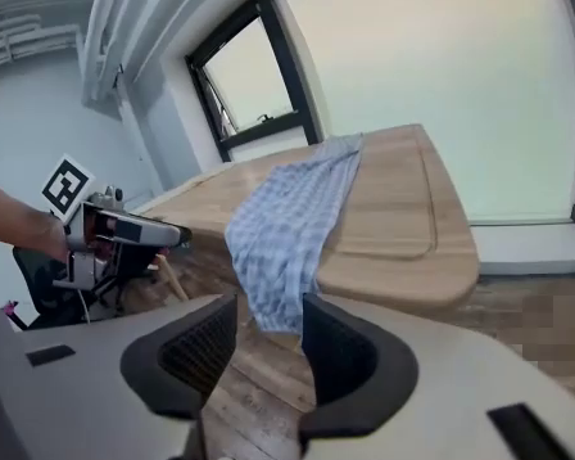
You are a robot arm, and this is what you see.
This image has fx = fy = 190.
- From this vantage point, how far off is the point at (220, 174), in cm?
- 96.4 centimetres
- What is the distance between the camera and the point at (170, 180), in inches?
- 75.1 inches
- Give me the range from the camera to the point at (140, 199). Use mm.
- 1810 millimetres
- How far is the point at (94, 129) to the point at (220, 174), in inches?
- 73.2 inches
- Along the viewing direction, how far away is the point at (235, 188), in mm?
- 556 millimetres
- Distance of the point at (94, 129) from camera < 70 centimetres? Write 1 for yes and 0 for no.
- 0
